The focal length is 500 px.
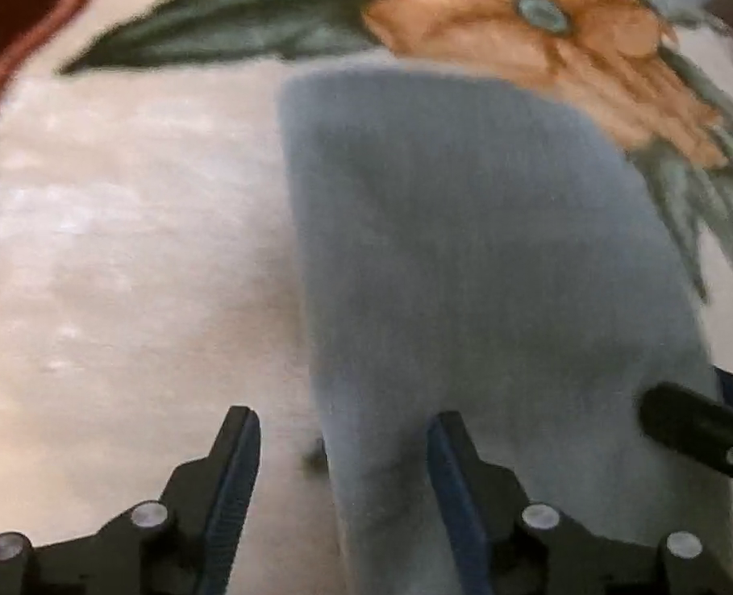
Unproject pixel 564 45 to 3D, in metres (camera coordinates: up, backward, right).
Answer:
(0.245, -0.412, 0.197)

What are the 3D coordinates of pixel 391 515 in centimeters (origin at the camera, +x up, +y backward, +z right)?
(-5.8, -12.3, 0.7)

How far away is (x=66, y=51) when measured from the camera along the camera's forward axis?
0.233 metres

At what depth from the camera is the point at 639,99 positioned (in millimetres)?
393

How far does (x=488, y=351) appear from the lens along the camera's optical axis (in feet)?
0.478

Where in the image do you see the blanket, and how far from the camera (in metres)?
[103, 260], 0.169 metres

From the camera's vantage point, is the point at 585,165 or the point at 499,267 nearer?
the point at 499,267

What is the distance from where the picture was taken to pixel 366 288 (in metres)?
0.146

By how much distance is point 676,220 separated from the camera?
271mm

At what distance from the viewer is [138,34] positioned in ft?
0.836

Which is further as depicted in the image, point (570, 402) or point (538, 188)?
point (538, 188)

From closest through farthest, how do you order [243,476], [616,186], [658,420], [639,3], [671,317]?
[243,476] → [658,420] → [671,317] → [616,186] → [639,3]

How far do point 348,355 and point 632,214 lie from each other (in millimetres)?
127

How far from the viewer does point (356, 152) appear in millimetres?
164

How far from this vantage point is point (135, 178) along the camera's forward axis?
193mm

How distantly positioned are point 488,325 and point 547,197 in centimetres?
5.7

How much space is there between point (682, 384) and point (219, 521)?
0.154 m

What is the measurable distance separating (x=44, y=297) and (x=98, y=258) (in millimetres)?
26
